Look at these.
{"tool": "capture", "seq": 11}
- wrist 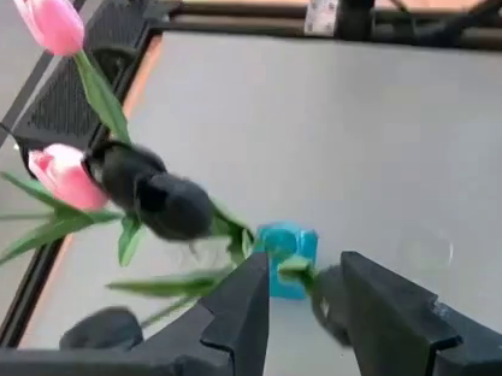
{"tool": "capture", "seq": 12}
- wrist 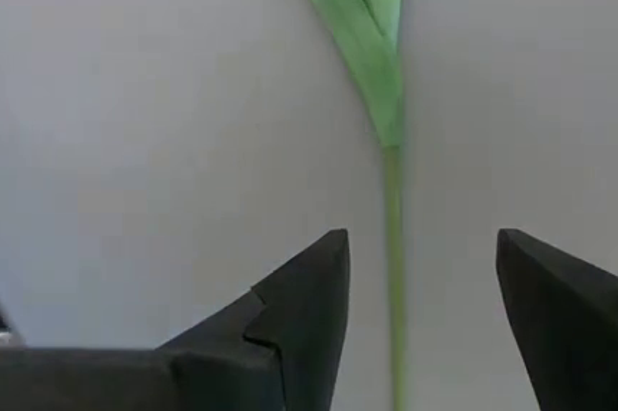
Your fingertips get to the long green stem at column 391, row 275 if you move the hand 0.2 inches to the left, 2.0 inches down and 2.9 inches forward.
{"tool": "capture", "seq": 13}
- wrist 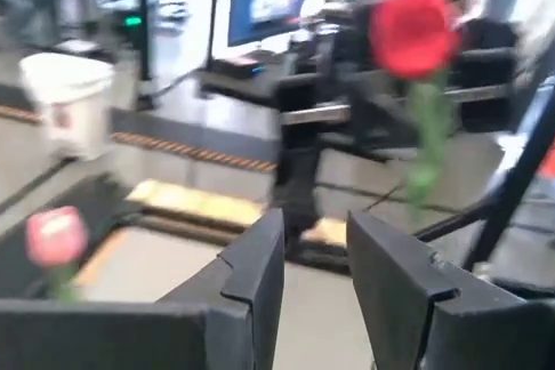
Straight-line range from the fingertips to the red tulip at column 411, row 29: 4.9 inches.
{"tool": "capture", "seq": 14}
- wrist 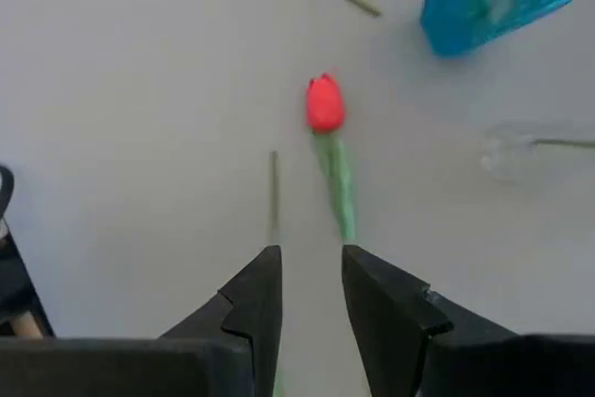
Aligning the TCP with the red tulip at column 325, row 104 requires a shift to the right.
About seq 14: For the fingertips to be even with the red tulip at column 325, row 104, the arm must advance 8.5 inches.
